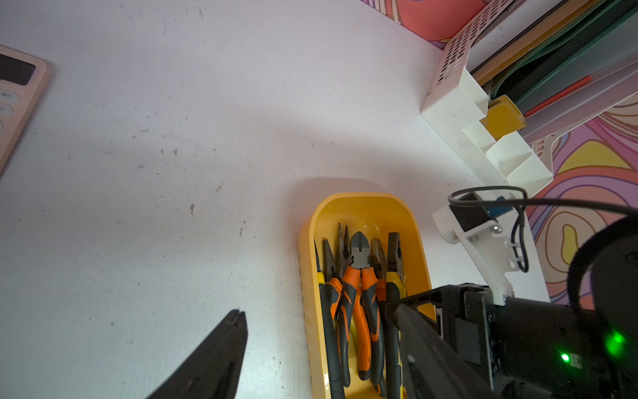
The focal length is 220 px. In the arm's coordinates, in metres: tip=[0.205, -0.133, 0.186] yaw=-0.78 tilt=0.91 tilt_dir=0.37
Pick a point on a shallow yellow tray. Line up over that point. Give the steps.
Shallow yellow tray: at (375, 213)
Going straight down, the gripper lands at: (245, 296)
Gap right in the image: about 0.172 m
Gap up in the image: about 0.101 m
Image right, in the arm's axes = (cos(yaw), sin(yaw)) = (cos(-0.78), sin(-0.78)) = (0.711, -0.703)
Image up, in the arm's axes = (-sin(yaw), cos(yaw)) = (0.703, 0.711)
Move = gap right * image right + gap up * image up = 0.172 * (0.711, -0.703) + 0.101 * (0.703, 0.711) = (0.193, -0.049) m
New position = tip + move = (0.205, -0.133) + (0.193, -0.049) = (0.398, -0.182) m
Distance to move = sqrt(0.193^2 + (-0.049)^2) = 0.199 m
Lined up to begin with (within 0.02 m)? 0.199 >= 0.02, so no
